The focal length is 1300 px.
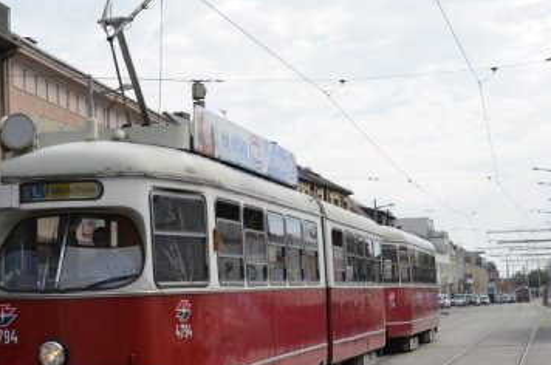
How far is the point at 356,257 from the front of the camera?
23.1m

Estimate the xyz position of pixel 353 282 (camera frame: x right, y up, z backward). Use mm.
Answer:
(1318, -1697, -22325)

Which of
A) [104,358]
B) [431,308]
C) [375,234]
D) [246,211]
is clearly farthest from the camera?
[431,308]

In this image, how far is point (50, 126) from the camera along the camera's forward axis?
139ft

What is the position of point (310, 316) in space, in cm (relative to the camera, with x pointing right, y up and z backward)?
(47, -185, -1806)

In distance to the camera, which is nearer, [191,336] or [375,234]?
[191,336]

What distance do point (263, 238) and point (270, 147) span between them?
2.34 meters

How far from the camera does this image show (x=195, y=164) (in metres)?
12.9

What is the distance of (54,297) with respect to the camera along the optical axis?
11447 mm

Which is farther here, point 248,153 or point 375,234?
point 375,234

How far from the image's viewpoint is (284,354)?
16174mm

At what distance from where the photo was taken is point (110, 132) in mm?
13376

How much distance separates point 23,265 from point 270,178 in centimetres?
608

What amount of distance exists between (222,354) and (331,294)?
697 cm

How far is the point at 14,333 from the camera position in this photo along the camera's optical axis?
11491 millimetres

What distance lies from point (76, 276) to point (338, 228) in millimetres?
10205

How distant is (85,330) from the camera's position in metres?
11.4

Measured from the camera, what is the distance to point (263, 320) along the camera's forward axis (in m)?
15.0

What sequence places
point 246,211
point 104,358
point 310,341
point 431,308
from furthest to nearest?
point 431,308, point 310,341, point 246,211, point 104,358

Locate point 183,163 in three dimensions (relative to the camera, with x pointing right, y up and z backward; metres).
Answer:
(-0.89, 0.19, -12.60)

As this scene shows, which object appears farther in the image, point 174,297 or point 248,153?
point 248,153

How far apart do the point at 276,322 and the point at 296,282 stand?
152 centimetres

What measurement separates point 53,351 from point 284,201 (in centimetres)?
603
